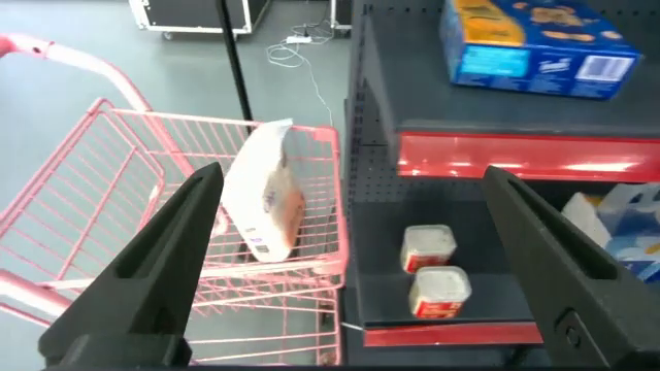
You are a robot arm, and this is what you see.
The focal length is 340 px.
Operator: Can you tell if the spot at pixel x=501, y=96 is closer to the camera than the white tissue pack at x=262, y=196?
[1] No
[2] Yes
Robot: [2] Yes
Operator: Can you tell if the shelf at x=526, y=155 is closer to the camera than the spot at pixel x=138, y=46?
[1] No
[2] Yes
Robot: [2] Yes
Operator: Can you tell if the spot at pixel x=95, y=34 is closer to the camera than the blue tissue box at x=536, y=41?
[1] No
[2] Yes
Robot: [1] No
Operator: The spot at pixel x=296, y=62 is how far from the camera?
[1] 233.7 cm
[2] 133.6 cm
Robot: [1] 233.7 cm
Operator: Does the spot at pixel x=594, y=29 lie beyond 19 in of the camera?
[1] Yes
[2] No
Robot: [2] No
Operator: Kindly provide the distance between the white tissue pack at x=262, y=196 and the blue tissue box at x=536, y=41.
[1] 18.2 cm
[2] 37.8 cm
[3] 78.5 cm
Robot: [2] 37.8 cm
